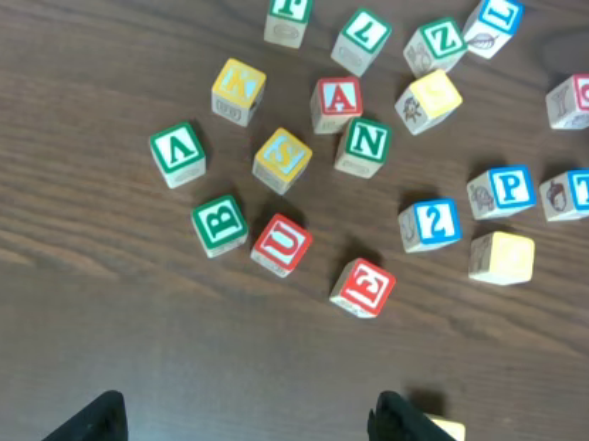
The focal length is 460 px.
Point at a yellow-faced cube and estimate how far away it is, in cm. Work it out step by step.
Pixel: (239, 84)
Edge pixels: (225, 116), (250, 67)
Size in the image = √((250 - 225)² + (116 - 67)²) = 55 px
True size ≈ 3.9 cm
Depth = focal length × true size / size in the image = 460 × 3.9 / 55 = 32.6 cm
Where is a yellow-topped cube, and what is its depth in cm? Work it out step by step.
Pixel: (501, 250)
Edge pixels: (502, 233), (502, 284)
Size in the image = 284 - 233 = 51 px
True size ≈ 3.5 cm
Depth = focal length × true size / size in the image = 460 × 3.5 / 51 = 31.6 cm
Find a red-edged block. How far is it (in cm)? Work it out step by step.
Pixel: (284, 243)
Edge pixels: (267, 268), (295, 224)
Size in the image = √((295 - 267)² + (268 - 224)²) = 52 px
True size ≈ 3.5 cm
Depth = focal length × true size / size in the image = 460 × 3.5 / 52 = 31.0 cm
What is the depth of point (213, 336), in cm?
32.1
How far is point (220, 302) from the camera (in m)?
0.326
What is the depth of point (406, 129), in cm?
35.9
